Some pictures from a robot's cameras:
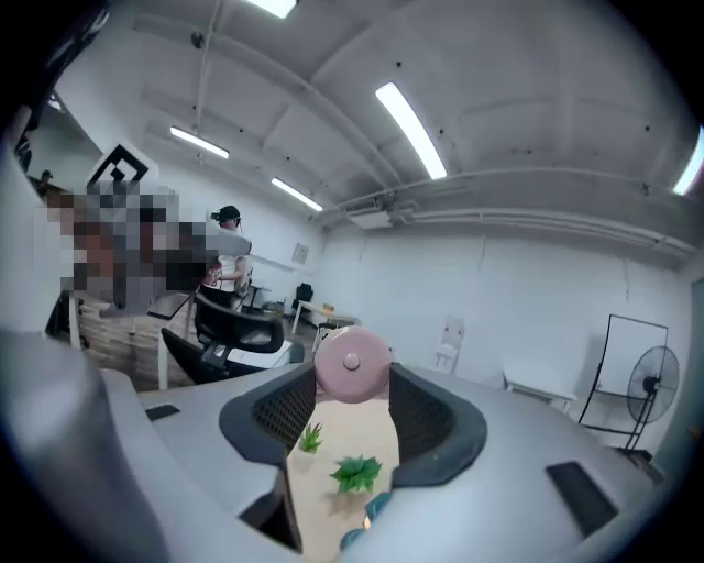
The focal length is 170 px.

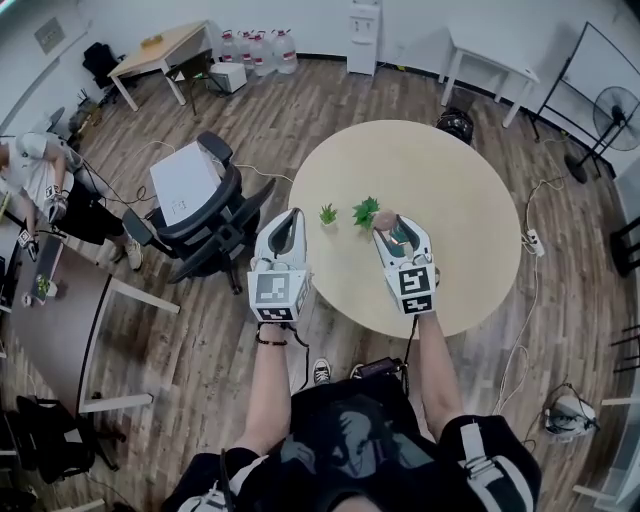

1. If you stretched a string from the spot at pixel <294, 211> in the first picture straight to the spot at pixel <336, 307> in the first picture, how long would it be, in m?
roughly 2.99 metres
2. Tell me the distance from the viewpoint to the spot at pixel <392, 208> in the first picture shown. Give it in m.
roughly 3.04 metres
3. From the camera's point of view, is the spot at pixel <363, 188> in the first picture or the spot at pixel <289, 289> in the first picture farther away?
the spot at pixel <289, 289> in the first picture
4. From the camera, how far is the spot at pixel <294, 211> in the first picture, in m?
roughly 4.45 metres
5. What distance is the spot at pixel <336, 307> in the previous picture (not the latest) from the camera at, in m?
roughly 4.20 metres
